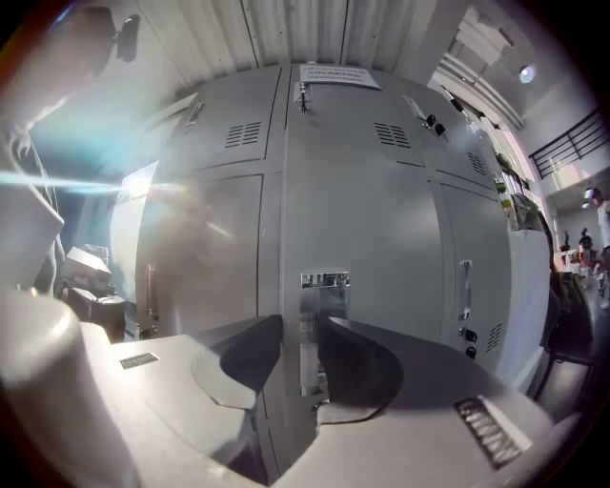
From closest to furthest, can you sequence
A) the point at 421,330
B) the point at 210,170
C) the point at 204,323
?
the point at 421,330 < the point at 204,323 < the point at 210,170

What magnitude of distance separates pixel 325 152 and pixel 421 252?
207 millimetres

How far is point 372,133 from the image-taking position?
219 mm

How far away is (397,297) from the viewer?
164 mm

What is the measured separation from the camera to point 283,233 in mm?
195

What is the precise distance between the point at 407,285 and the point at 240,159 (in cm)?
32.5

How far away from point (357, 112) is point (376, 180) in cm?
17.2

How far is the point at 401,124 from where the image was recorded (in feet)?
0.734

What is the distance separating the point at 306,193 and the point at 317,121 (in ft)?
0.557

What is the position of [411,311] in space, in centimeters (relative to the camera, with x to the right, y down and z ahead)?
(14.8, 9.3, 16.0)

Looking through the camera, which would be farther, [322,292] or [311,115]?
[311,115]

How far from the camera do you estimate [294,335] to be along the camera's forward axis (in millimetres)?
170

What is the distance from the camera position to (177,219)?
207mm

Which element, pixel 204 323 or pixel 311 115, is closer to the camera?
pixel 204 323

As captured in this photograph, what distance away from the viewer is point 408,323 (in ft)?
0.518

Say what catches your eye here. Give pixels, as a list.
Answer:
- chrome handle (324, 310)

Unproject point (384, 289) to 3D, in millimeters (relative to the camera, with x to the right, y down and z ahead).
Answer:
(105, 59, 167)

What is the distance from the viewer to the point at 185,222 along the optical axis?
0.674ft
